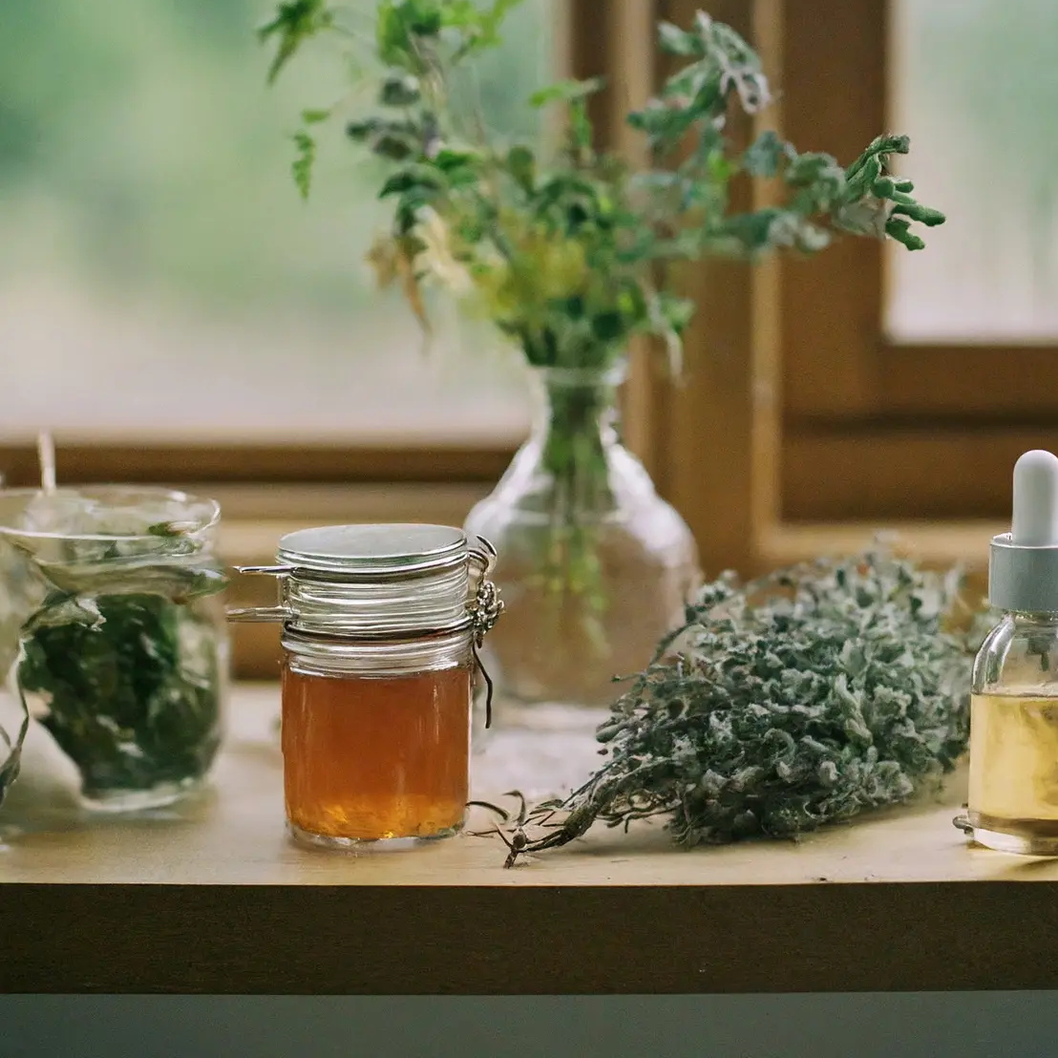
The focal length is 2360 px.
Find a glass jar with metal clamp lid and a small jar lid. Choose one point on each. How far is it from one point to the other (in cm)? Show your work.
Glass jar with metal clamp lid: pixel (379, 678), depth: about 61.6 cm
Small jar lid: pixel (374, 548), depth: about 63.5 cm
Gap across the image: about 3.3 cm
Depth gap = 63.5 - 61.6 = 1.9 cm
Straight-line distance = sqrt(gap across the image^2 + depth gap^2) = sqrt(3.3^2 + 1.9^2) = 3.8 cm
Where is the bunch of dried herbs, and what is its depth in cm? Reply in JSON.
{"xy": [782, 708], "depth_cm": 61.8}
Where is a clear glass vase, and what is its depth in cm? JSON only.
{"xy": [581, 551], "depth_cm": 72.5}
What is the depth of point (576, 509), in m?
0.73
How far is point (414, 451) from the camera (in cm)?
85.6
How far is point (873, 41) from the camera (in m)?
0.83
